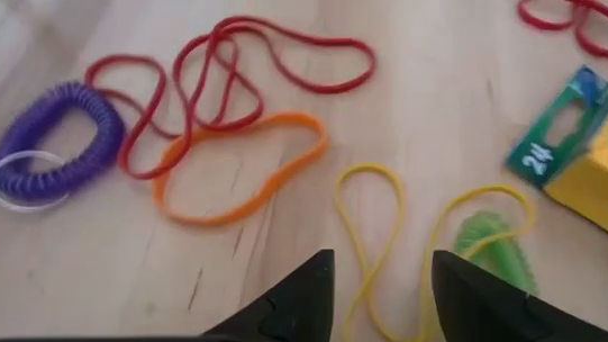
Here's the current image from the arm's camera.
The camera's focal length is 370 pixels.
(1) State the gripper-frame displacement from the fingertips to the purple coil at (x=30, y=186). Tell me briefly.
Solution: 0.135 m left, 0.015 m up and 0.037 m forward to get there.
